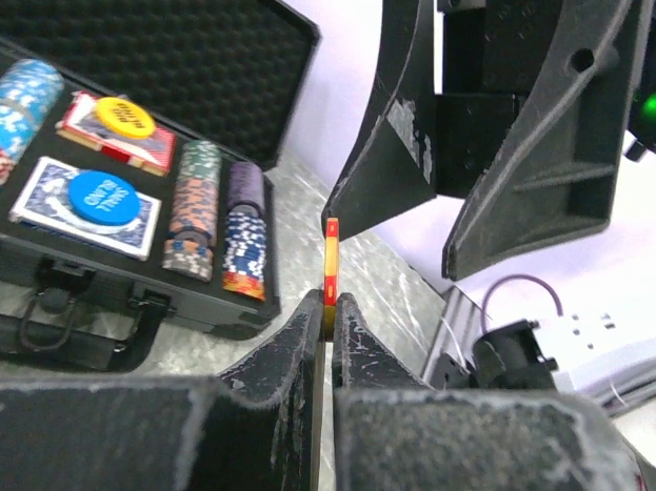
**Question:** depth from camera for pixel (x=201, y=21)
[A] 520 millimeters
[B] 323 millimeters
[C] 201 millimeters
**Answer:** [A]

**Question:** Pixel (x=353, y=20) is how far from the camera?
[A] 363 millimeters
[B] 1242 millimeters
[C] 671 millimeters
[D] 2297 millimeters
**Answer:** [C]

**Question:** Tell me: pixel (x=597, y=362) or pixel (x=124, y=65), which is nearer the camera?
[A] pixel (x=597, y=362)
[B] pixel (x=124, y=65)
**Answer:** [A]

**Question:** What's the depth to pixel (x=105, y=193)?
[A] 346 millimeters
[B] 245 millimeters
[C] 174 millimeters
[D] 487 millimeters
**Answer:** [A]

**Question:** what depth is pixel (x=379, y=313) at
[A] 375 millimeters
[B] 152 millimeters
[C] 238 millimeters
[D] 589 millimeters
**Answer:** [D]

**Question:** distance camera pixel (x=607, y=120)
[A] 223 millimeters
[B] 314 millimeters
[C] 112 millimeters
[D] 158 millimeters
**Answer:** [D]

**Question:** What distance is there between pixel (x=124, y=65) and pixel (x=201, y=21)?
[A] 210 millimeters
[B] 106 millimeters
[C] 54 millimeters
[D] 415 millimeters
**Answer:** [B]

